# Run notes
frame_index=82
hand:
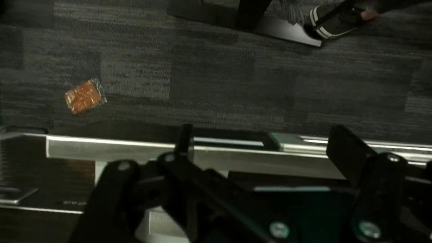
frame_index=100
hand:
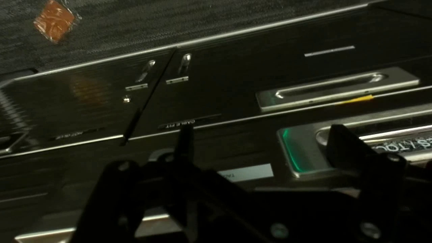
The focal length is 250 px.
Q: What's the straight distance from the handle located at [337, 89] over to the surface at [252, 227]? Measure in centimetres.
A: 29.4 cm
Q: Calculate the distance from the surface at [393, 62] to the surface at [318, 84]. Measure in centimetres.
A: 11.3 cm
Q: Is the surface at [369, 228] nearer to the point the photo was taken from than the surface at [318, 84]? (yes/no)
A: yes
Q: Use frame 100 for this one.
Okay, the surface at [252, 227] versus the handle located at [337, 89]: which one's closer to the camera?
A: the surface at [252, 227]
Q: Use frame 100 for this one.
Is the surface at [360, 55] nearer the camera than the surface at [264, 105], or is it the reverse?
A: the surface at [264, 105]
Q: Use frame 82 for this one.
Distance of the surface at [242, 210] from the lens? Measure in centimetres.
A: 7.4 cm
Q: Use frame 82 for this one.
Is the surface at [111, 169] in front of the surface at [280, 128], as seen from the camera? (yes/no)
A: yes
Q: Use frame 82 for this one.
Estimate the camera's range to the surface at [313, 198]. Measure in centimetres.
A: 9.1 cm
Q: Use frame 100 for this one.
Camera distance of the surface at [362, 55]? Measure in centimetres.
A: 38.7 cm
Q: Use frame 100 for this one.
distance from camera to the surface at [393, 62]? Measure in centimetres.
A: 34.6 cm
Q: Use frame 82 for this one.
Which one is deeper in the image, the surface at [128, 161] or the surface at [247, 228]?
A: the surface at [128, 161]
